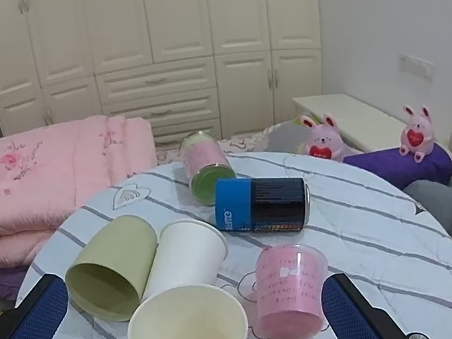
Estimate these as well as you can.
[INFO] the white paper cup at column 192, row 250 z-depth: 27.3 centimeters
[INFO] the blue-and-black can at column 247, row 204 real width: 6.2 centimeters
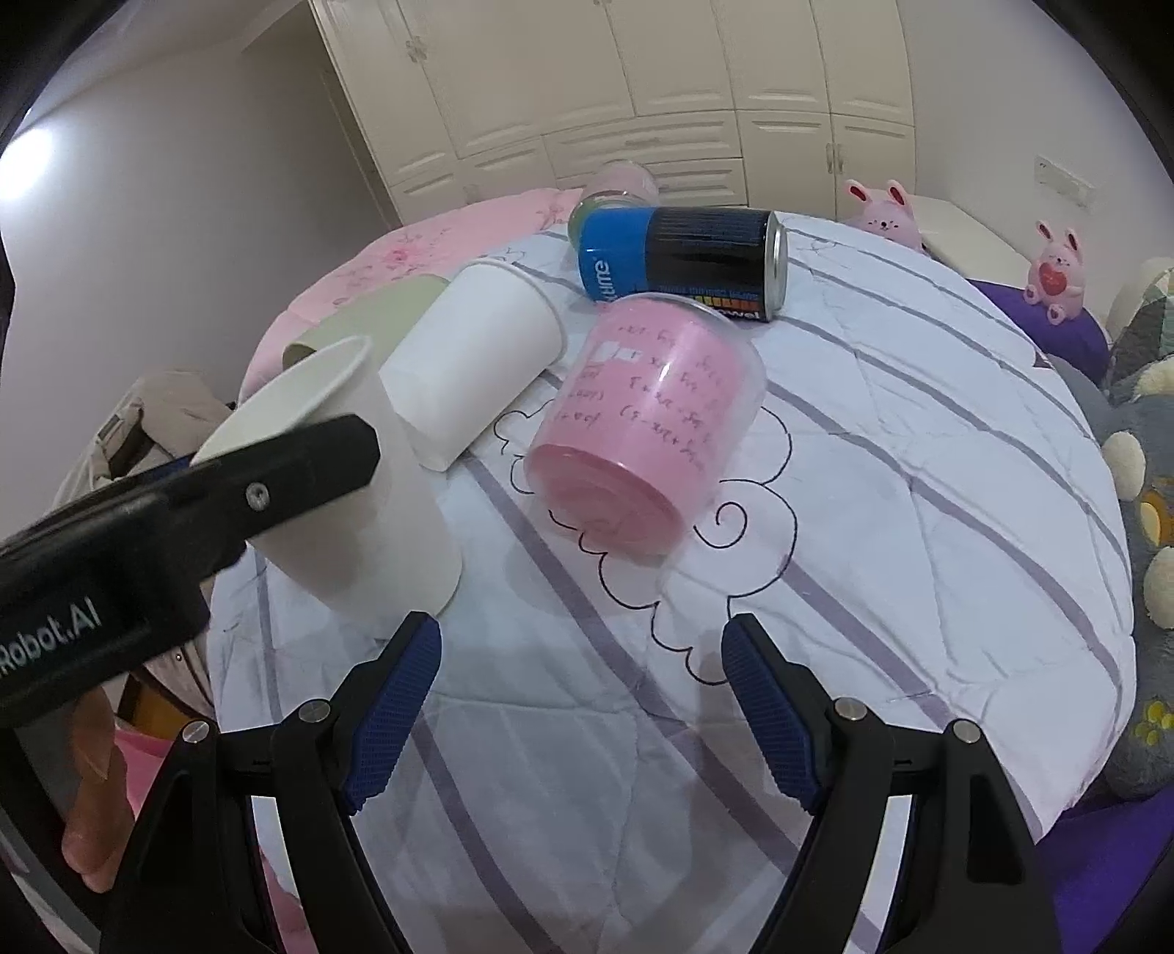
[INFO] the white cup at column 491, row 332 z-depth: 17.8 centimeters
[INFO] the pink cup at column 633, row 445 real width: 5.5 centimeters
